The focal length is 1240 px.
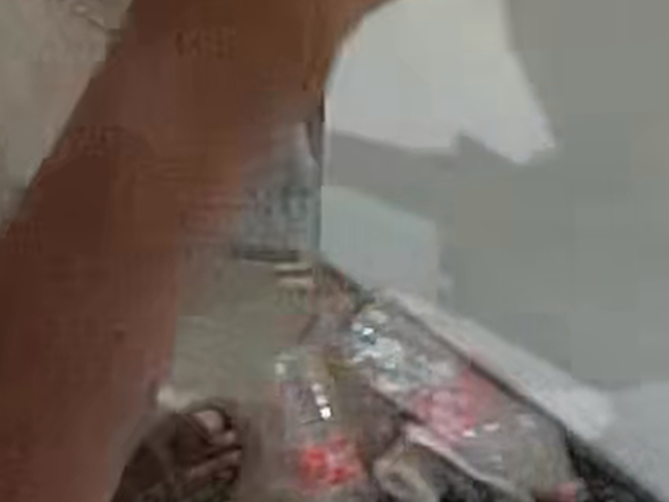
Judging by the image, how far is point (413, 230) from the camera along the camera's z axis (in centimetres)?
146.2

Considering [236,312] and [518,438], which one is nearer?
[518,438]

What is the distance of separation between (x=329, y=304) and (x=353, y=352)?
0.217 ft

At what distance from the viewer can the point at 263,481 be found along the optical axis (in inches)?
58.07

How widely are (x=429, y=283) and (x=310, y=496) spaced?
28.2 centimetres

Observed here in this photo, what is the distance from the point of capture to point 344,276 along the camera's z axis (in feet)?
4.917

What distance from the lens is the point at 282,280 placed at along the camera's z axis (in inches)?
60.05

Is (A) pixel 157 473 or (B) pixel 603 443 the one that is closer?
(B) pixel 603 443

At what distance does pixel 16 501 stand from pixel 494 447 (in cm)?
104.7

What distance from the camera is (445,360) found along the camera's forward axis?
4.701 ft

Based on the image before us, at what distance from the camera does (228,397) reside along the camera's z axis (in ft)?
4.990

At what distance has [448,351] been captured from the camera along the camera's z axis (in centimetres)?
143.1

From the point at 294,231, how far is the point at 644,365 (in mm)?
671

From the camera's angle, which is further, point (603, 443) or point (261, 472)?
point (261, 472)

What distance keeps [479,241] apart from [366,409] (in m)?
0.582

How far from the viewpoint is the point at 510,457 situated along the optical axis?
4.568ft

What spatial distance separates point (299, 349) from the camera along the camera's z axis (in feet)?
4.943

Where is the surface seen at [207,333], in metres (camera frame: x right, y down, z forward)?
(-0.158, 0.102, 1.541)

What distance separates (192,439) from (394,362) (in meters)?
0.253

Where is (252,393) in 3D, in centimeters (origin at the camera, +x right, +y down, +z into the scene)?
(-10.0, 17.2, 151.5)

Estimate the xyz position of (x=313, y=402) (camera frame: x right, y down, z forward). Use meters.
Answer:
(-0.025, 0.180, 1.491)
